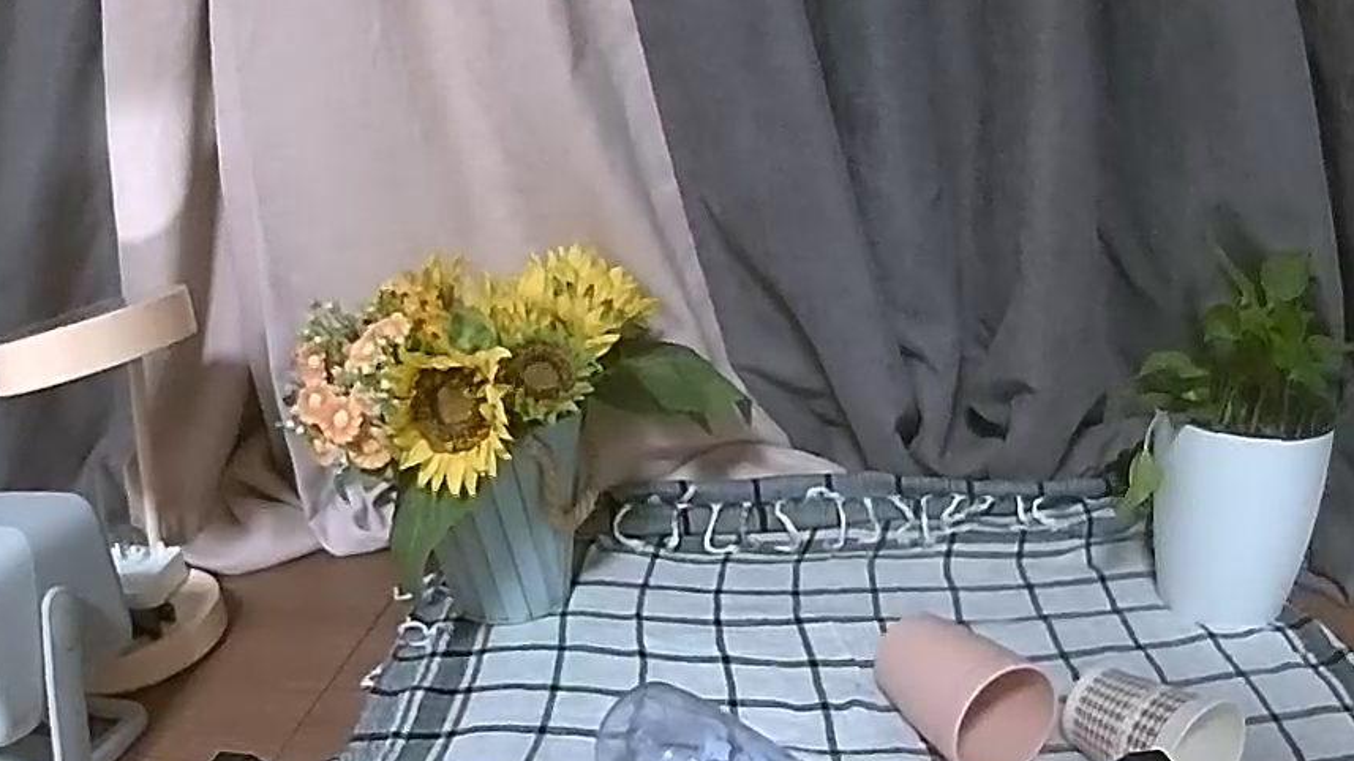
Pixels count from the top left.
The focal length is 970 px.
Measuring sideways from the pink cup at (985, 706), which edge of the frame, right or left, could a ruler reach in the shortest distance?
=> right
If the camera had to dodge the pink cup at (985, 706), which way should it dodge, right or left?
=> left
